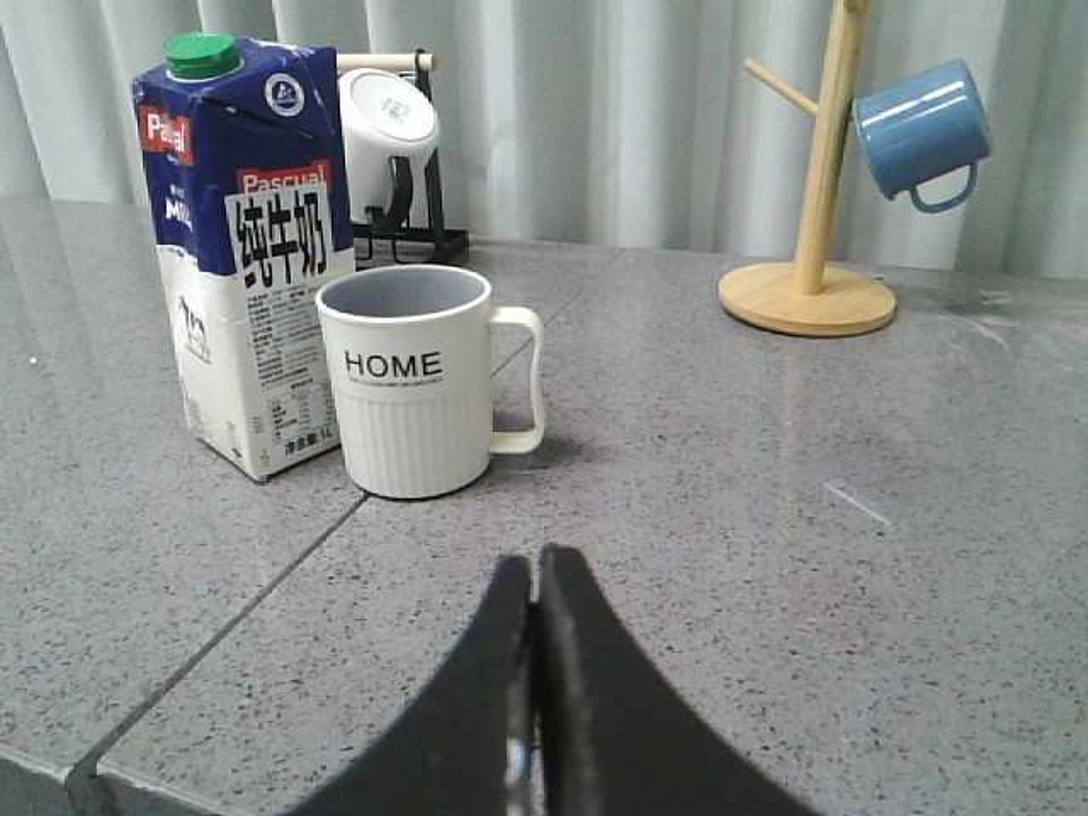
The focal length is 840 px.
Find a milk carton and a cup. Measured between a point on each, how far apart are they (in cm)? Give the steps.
Milk carton: at (240, 114), depth ≈ 35.7 cm
Cup: at (405, 330), depth ≈ 36.6 cm
Gap across the image ≈ 11.3 cm
Depth gap = 36.6 - 35.7 = 0.9 cm
Distance = √(gap across the image² + depth gap²) = √(11.3² + 0.9²) = 11.3 cm
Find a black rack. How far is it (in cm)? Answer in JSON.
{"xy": [439, 245], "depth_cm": 75.0}
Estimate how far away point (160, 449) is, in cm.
46.2
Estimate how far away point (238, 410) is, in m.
0.407
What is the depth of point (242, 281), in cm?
38.2
